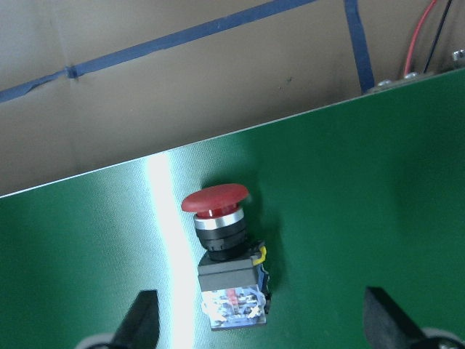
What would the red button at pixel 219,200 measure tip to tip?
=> Roughly 1.5in
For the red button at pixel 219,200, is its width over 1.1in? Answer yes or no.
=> No
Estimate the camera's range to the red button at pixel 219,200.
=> Roughly 7.4in
